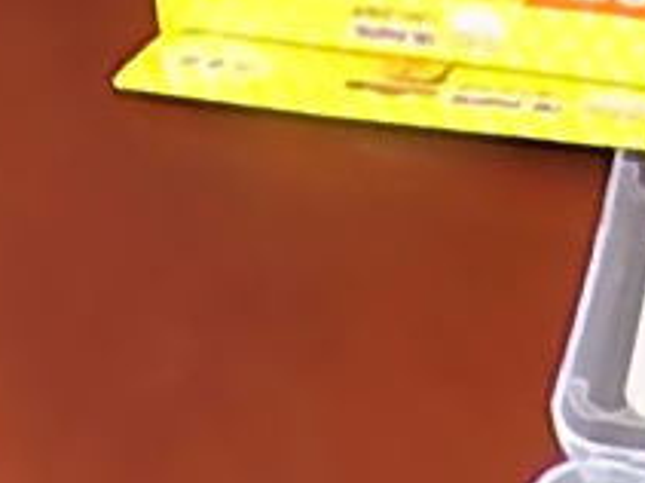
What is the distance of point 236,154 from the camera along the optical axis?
0.49m

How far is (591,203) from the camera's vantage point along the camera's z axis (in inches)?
17.92

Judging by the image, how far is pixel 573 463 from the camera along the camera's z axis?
387mm

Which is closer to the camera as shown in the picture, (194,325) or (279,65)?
(194,325)

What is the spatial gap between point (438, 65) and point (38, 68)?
0.11m

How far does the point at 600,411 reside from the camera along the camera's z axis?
0.41 meters

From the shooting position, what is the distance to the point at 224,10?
53.3cm

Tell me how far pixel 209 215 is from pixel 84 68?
0.267 feet

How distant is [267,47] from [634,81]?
0.364ft

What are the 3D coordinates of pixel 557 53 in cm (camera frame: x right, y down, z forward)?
(6.5, -5.2, 49.1)

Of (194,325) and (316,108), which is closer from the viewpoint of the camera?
(194,325)

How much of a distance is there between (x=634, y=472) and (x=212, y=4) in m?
0.21

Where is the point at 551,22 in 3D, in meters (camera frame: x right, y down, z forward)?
(0.063, -0.061, 0.489)

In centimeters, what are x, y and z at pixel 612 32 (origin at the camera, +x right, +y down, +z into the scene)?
(8.0, -5.8, 48.6)

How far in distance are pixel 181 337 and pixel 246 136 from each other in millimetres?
85

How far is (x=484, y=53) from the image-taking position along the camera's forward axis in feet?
1.64

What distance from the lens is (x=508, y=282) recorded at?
0.43m

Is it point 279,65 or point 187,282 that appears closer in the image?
point 187,282

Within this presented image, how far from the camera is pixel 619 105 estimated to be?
1.575 feet

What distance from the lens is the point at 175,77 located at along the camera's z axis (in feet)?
1.72

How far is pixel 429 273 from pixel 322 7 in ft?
0.38
